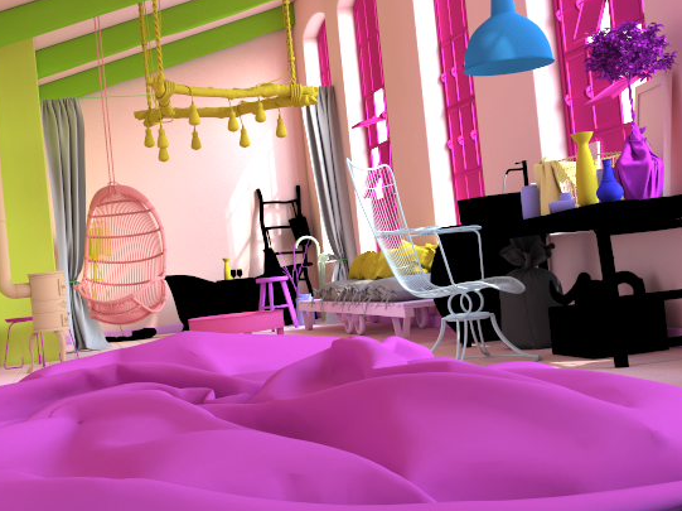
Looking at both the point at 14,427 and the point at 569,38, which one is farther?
the point at 569,38

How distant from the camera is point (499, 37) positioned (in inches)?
251

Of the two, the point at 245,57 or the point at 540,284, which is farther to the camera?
the point at 245,57

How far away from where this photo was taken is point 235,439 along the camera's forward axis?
4.83 feet

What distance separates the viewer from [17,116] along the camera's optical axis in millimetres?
10664

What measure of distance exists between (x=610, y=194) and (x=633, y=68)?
693 millimetres

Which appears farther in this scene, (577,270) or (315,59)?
(315,59)

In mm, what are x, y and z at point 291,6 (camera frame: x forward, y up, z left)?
(14544, 3238, 644)

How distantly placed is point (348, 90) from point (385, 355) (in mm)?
10839

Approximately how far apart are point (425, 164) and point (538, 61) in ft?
11.2

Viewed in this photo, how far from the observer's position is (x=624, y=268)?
6.79m

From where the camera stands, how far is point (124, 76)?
14.0 m

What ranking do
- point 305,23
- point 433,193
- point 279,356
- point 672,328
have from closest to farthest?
point 279,356, point 672,328, point 433,193, point 305,23

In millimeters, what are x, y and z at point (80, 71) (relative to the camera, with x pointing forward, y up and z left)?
(13781, 2294, 3252)

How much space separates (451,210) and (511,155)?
1.84 metres

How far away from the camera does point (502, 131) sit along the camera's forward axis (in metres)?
8.36

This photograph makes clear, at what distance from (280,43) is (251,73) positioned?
1.86 feet

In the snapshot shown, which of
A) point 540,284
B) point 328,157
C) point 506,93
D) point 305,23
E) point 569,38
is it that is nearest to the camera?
point 540,284

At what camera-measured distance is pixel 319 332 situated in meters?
11.2

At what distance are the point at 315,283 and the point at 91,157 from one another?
332 cm

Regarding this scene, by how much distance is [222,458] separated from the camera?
4.63 ft

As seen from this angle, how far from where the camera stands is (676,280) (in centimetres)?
625

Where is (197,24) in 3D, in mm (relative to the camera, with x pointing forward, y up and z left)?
(12202, 2534, 1579)
